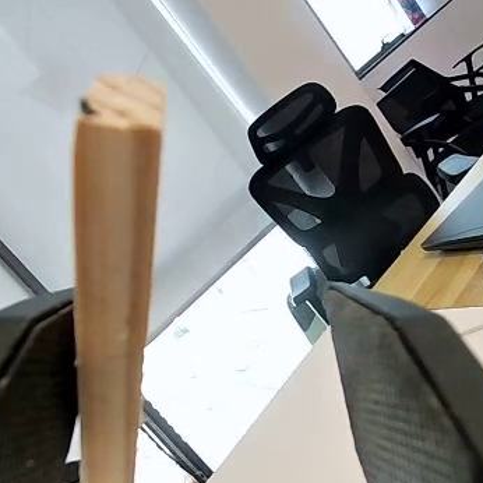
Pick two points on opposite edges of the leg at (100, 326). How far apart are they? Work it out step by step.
Actual span ~ 1.2 cm
Edge pixels: (74, 324), (148, 330)
Apparent span = sqrt((148 - 74)**2 + (330 - 324)**2) = 74 px
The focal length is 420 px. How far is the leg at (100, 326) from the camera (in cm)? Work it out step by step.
Distance from the camera = focal length * actual span / apparent span = 420 * 1.2 / 74 = 6.8 cm
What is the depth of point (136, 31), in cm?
175.2
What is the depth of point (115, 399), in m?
0.074
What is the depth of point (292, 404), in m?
0.615
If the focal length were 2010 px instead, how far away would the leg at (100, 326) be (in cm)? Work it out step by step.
Distance from the camera = focal length * actual span / apparent span = 2010 * 1.2 / 74 = 32.6 cm
